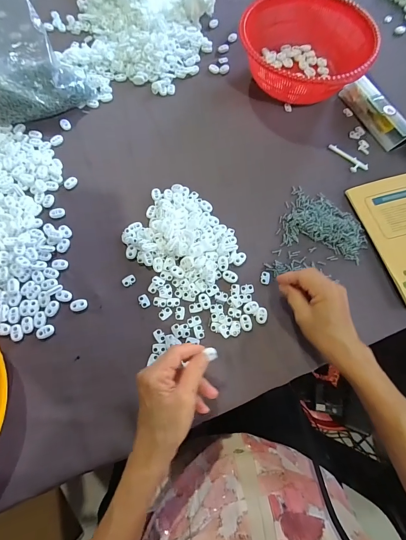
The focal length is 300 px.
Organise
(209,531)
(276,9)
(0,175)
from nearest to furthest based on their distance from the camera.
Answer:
(209,531) → (0,175) → (276,9)

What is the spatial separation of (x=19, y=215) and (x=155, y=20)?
465 mm

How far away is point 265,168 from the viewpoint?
50.3cm

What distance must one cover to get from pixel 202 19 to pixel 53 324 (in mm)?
696

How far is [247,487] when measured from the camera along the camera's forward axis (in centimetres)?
33.0

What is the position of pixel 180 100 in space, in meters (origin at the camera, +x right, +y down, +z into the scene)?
(-0.043, -0.325, 0.561)

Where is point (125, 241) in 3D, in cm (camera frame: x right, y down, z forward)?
(-11.6, -4.3, 44.7)

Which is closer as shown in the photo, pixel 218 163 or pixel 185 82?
pixel 218 163

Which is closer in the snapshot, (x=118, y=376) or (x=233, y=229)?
(x=118, y=376)

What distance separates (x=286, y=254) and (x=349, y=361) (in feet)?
0.581

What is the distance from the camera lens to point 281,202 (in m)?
0.487

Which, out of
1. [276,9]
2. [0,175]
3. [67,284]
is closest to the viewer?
[67,284]

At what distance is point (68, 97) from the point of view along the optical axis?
515mm

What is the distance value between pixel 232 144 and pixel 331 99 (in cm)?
23.0

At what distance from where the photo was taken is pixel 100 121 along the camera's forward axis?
538 mm

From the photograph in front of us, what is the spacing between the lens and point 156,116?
0.544 metres

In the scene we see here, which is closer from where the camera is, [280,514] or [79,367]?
[280,514]

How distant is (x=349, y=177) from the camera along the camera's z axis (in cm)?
50.8

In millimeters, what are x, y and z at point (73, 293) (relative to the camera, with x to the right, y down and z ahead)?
(-183, 33, 422)

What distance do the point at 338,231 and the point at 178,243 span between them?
249mm

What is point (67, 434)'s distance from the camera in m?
0.368

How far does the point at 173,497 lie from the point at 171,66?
2.305 ft

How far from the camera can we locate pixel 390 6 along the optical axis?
2.179ft
